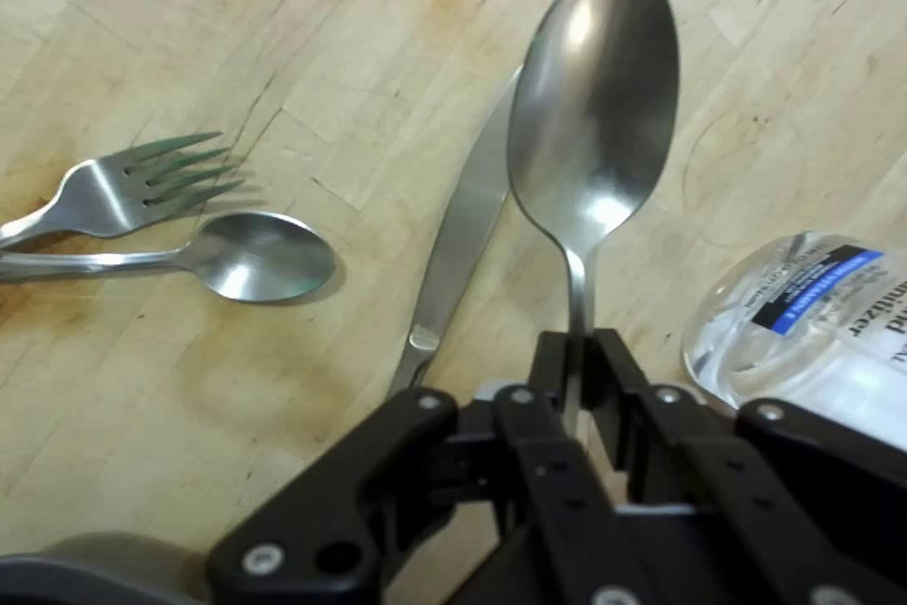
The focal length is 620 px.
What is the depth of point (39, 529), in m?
0.25
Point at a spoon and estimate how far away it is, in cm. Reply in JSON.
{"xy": [597, 86], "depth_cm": 15.7}
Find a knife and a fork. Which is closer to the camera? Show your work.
Knife: pixel (477, 198), depth ≈ 26.2 cm
Fork: pixel (123, 190), depth ≈ 21.8 cm
Comparison: 21.8 < 26.2
Closer to the camera: fork
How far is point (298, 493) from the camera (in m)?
0.10
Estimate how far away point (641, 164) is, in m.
0.16
